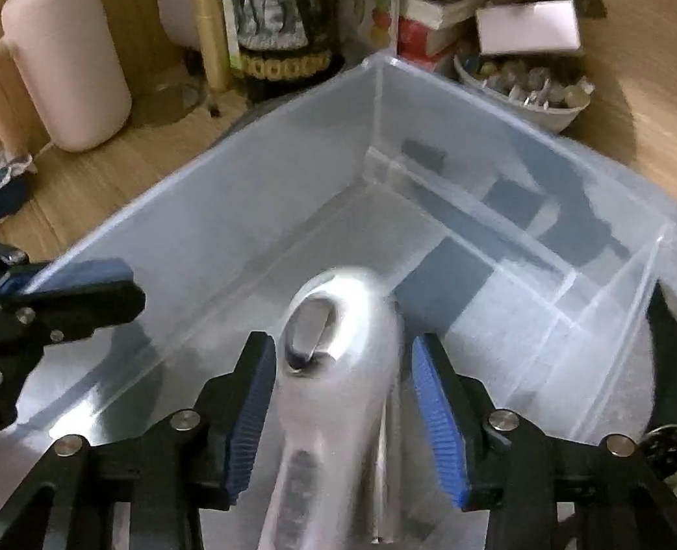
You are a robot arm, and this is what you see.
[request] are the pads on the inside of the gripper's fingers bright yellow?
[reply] no, the pads are blue.
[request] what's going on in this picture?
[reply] a black gripper with blue pads is positioned around a pale, shiny-topped handheld object in a clear plastic bin on a wooden surface.
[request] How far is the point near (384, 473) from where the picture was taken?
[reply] ~13.6cm
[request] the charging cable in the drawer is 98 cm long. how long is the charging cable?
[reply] 98 cm
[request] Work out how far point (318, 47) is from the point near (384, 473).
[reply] ~23.9cm
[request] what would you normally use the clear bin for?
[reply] storing or holding things
